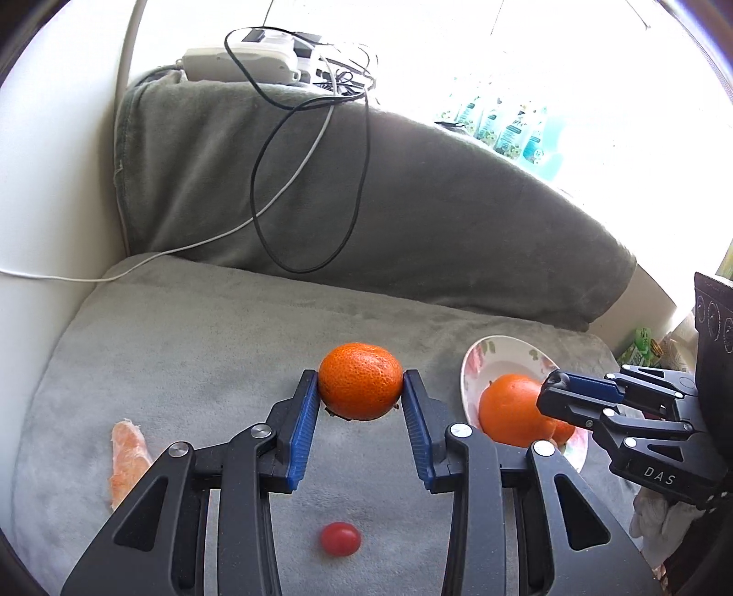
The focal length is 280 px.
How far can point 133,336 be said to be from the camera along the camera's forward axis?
18.3cm

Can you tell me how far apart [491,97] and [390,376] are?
72.5cm

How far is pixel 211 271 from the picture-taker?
0.866 ft

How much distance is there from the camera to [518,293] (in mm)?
373

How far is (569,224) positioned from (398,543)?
1.332ft

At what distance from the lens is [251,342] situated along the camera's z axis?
0.223m

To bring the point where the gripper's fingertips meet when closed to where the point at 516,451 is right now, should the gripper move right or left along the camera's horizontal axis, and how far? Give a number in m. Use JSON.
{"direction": "right", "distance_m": 0.047}

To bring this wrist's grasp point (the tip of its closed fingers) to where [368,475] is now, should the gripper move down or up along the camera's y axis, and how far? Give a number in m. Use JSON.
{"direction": "down", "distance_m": 0.085}

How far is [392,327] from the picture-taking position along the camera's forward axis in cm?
28.8

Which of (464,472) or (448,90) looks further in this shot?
(448,90)

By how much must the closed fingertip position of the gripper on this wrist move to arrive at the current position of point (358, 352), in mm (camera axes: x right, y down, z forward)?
(-1, -16, -19)

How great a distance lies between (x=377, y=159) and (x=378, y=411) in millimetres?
220

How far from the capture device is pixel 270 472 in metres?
0.064

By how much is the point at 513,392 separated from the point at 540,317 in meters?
0.282

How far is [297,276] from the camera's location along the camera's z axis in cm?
31.9

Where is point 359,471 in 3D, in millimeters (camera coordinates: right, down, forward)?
(-1, 116, 173)

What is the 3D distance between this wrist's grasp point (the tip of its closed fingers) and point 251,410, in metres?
0.103

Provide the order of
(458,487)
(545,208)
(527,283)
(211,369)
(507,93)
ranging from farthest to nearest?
(507,93) → (527,283) → (545,208) → (211,369) → (458,487)

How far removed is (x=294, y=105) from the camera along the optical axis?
191 mm

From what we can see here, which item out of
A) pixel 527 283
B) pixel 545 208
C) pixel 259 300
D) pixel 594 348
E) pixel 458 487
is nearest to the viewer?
pixel 458 487

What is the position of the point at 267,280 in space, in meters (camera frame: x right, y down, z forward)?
(-0.098, -0.025, 0.283)

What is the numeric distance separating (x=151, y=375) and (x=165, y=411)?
0.110 ft

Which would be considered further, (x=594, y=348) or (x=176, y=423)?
(x=594, y=348)

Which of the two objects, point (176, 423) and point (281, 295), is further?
point (281, 295)

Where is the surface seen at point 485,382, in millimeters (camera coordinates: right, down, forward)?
(124, 77, 254)

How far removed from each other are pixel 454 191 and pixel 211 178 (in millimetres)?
244

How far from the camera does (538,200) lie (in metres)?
0.273
